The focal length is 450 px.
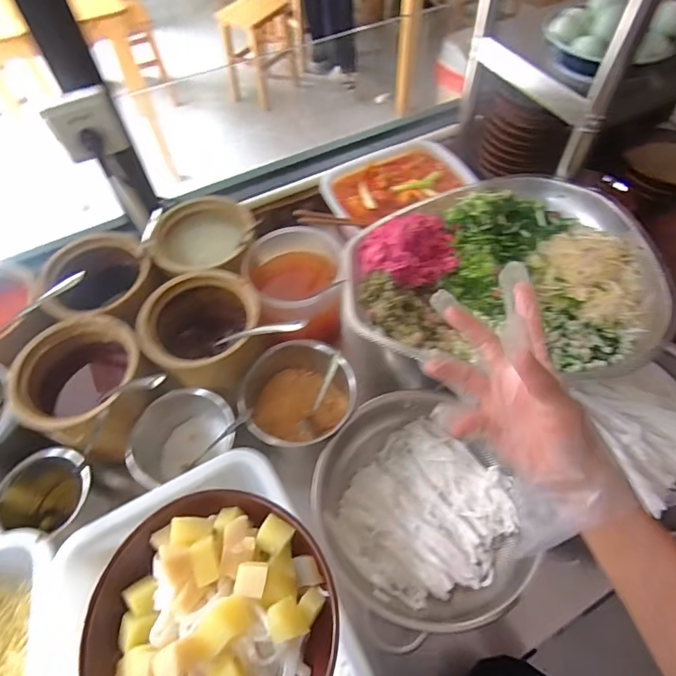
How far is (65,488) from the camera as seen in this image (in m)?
0.663

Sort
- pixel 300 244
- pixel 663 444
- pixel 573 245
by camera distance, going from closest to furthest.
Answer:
pixel 663 444, pixel 573 245, pixel 300 244

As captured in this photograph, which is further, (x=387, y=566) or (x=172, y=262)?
(x=172, y=262)

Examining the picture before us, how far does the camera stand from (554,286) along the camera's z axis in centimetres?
68.6

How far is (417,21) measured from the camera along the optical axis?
2343mm

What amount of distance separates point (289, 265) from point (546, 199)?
45.4 cm

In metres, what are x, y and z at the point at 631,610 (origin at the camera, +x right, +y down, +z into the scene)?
(0.213, 0.197, 0.323)

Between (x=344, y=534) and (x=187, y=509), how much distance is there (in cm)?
28.0

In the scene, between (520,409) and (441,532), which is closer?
(520,409)

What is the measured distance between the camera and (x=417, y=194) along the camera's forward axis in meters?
0.867

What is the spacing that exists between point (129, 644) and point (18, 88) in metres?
2.414

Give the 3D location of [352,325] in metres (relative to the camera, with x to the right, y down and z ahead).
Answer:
(0.020, -0.017, 0.634)

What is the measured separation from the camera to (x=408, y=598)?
0.553m

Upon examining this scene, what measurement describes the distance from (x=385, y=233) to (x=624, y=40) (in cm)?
38.8

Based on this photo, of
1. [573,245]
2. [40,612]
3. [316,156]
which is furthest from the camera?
[316,156]

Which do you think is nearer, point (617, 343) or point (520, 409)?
point (520, 409)

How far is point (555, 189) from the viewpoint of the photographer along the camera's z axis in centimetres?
74.2

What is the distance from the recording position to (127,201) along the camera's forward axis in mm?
770

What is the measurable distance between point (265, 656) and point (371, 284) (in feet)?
1.569

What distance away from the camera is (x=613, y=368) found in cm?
56.2

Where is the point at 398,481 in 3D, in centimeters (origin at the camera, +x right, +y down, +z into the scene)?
(8.5, 19.9, 62.2)

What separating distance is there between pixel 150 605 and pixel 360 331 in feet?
1.297

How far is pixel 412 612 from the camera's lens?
0.539 metres
